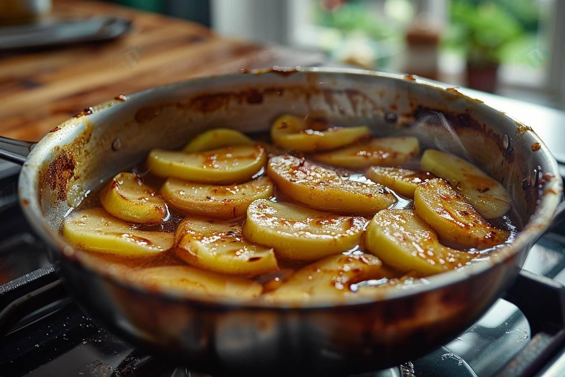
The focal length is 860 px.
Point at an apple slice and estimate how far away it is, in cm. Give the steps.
Position in the image: (195, 282)
Edge pixels: (127, 274), (260, 290)
Size in pixels = √((260 - 127)² + (290 - 274)²) = 134 px
Physical size ≈ 6.5 cm
Depth = focal length · physical size / size in pixels = 860 · 6.5 / 134 = 41.7 cm
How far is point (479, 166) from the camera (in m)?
0.52
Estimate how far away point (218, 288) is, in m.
0.41
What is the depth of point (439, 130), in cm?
54.2
